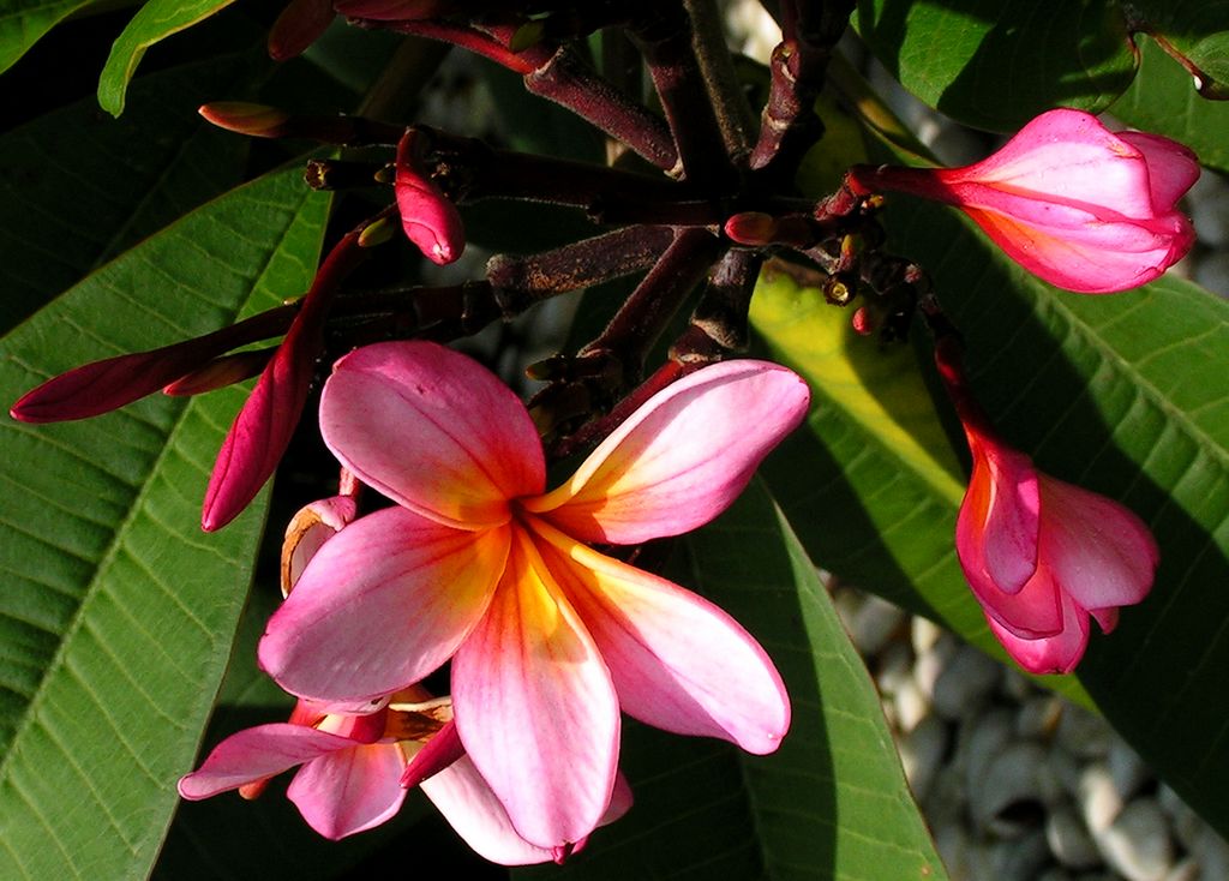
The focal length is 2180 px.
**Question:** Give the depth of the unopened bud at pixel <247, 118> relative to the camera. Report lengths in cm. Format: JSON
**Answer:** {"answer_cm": 34.1}

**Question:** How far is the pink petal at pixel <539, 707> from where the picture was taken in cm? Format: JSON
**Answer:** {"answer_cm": 31.9}

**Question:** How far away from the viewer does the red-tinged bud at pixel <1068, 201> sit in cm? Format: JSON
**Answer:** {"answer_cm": 31.2}

